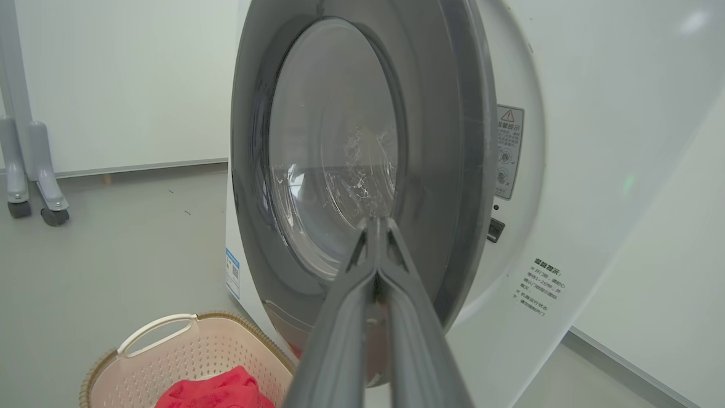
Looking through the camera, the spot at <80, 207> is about 92 cm away.
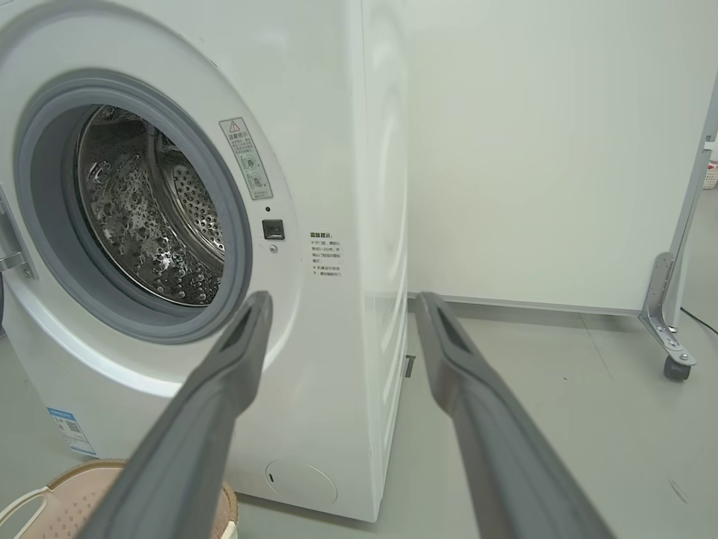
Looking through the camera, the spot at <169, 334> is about 47 cm away.
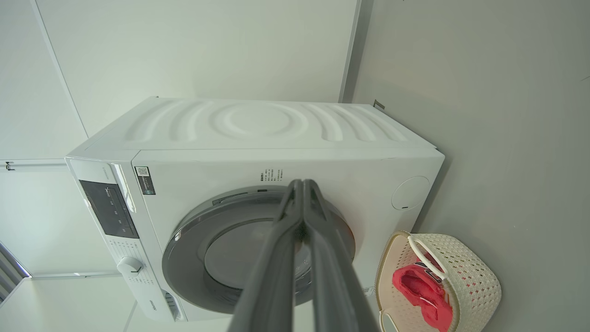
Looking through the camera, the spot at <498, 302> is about 38 cm away.
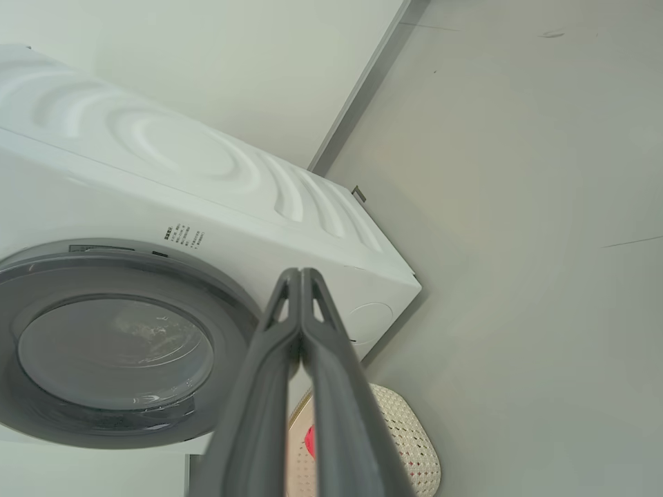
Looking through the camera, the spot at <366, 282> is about 51 cm away.
